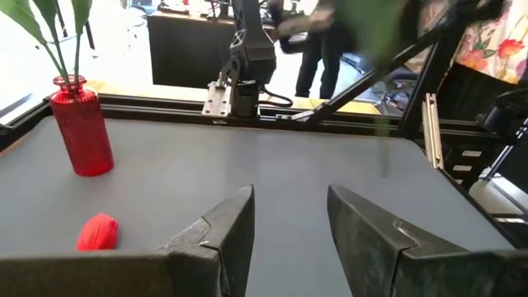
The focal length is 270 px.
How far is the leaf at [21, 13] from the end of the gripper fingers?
Distance is 355 mm.

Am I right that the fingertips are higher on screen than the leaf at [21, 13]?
No.

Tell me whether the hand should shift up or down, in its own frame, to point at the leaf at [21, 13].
It's up.

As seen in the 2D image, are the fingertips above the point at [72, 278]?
Yes.

